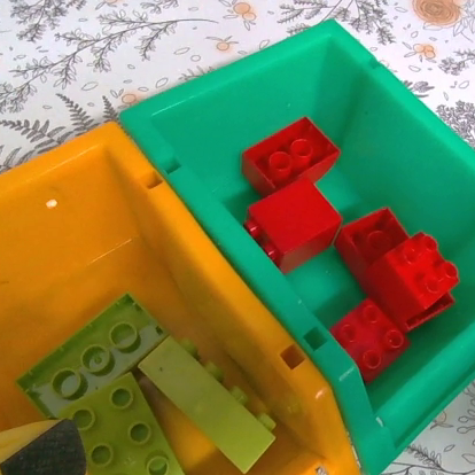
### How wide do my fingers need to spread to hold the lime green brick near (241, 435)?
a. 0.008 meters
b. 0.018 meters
b

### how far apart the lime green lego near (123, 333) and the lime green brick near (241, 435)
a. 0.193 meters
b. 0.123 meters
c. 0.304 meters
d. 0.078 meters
d

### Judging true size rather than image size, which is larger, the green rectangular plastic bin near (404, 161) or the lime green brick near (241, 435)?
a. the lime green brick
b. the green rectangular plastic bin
b

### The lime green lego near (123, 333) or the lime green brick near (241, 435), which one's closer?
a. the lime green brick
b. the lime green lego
a

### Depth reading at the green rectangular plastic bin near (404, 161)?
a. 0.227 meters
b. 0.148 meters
a

